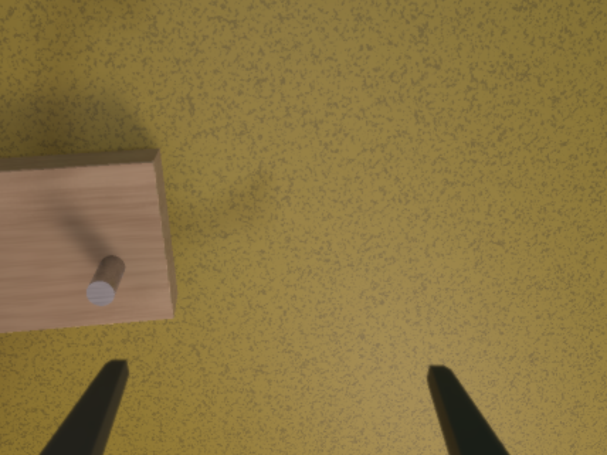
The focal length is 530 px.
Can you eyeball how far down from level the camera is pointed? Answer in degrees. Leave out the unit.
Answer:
68
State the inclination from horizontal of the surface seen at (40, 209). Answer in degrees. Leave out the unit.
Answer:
0
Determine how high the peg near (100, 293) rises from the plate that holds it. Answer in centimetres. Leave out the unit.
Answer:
2.5
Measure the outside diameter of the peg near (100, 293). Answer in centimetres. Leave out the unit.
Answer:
1.1
